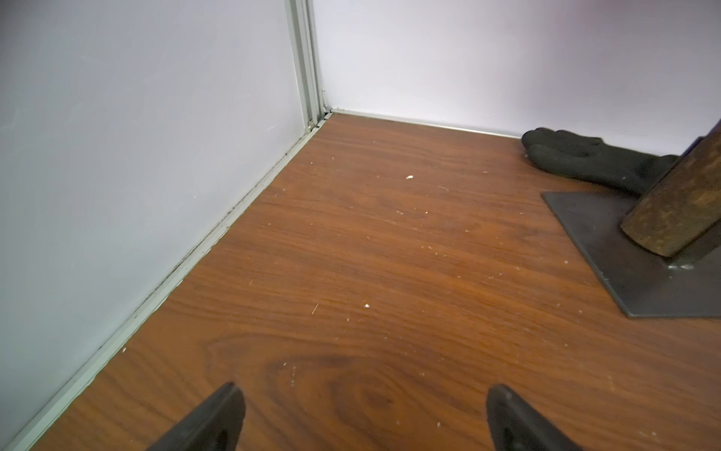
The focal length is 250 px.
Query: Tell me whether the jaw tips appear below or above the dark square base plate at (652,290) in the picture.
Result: below
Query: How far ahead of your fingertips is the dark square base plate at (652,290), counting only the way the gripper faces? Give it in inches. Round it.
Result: roughly 4 in
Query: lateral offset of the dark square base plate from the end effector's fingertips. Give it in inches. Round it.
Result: 9 in right
